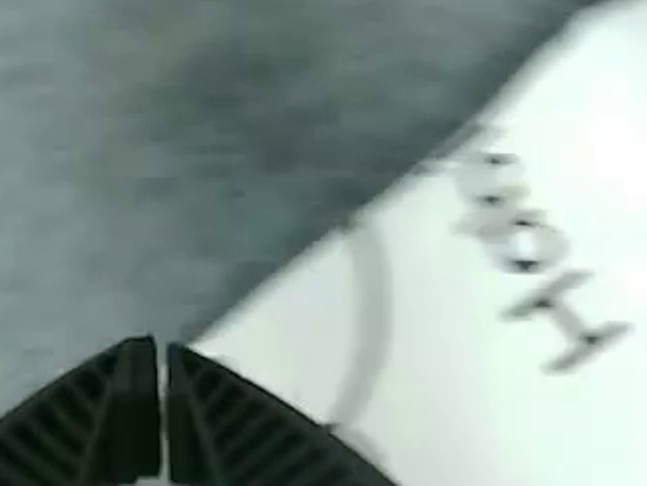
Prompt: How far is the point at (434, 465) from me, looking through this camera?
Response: 8.8 inches

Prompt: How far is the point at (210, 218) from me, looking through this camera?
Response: 9.2 inches

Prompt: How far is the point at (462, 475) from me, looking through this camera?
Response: 8.7 inches

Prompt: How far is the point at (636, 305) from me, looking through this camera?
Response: 8.8 inches

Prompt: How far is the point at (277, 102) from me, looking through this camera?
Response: 9.3 inches

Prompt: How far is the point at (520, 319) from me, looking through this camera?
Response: 8.9 inches

